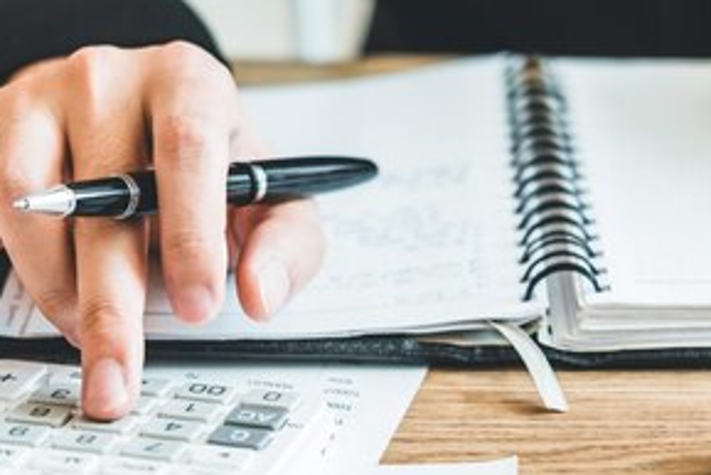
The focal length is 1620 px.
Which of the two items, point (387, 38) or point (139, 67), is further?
point (387, 38)

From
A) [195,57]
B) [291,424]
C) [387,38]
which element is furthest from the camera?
[387,38]

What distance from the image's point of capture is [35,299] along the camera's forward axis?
2.47 feet

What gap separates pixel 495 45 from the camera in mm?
1506

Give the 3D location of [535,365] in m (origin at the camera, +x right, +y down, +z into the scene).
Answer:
(0.08, 0.06, 0.74)

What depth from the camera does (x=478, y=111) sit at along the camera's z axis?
1028 mm

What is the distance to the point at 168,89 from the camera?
0.79 metres

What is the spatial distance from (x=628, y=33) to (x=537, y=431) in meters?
0.84

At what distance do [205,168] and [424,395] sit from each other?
5.6 inches

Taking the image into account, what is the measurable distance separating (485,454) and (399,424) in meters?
0.05

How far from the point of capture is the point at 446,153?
961 mm

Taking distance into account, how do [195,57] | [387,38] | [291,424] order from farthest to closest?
[387,38], [195,57], [291,424]

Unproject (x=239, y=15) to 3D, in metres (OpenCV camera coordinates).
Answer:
(-0.18, -0.35, 2.61)

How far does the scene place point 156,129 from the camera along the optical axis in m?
0.76

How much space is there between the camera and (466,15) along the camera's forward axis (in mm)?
1504

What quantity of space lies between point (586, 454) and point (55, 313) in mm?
250

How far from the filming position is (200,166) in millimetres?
733

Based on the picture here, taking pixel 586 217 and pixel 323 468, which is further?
pixel 586 217

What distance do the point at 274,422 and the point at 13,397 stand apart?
0.38 feet

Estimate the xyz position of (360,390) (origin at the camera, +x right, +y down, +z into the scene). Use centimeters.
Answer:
(0, 7, 74)

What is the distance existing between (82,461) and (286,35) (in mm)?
2022

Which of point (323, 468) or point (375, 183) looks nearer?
point (323, 468)

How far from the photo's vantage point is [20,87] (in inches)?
32.8
